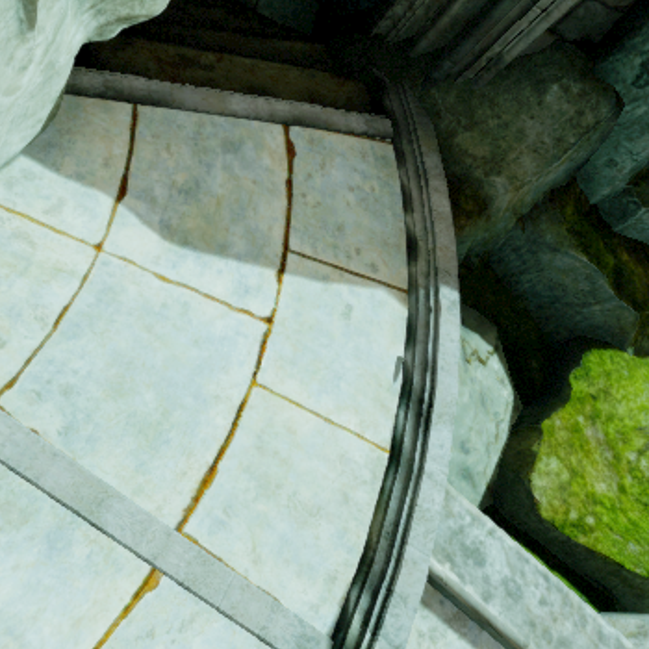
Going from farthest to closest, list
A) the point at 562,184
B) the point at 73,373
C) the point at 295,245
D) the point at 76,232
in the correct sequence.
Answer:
the point at 562,184, the point at 295,245, the point at 76,232, the point at 73,373

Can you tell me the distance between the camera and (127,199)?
439 centimetres

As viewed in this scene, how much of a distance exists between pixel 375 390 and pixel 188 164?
2.44 m

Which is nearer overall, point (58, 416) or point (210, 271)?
point (58, 416)

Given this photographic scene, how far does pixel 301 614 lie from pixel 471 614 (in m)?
1.40

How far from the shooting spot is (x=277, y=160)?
528cm

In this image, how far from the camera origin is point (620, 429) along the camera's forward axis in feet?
22.7

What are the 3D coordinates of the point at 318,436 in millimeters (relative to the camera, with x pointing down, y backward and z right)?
(831, -4598, -77)

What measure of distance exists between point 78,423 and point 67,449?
6.8 inches

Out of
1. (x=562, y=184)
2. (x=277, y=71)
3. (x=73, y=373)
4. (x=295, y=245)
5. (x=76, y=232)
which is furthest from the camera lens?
(x=562, y=184)

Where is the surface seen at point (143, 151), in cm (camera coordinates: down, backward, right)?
(-142, -460, -148)

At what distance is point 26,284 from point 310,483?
2.45 m

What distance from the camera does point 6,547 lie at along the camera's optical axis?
3.32 m

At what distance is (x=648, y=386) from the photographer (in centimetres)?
705

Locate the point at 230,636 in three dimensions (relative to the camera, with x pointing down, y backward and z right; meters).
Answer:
(1.94, -3.83, -0.61)

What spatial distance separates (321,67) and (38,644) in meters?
5.80

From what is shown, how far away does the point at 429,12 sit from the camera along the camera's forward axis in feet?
19.4

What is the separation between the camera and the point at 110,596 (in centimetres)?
353

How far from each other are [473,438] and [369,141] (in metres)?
3.12

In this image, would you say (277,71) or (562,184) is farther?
(562,184)

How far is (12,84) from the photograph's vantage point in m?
2.96

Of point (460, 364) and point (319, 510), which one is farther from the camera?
point (460, 364)

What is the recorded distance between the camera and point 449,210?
5937 millimetres
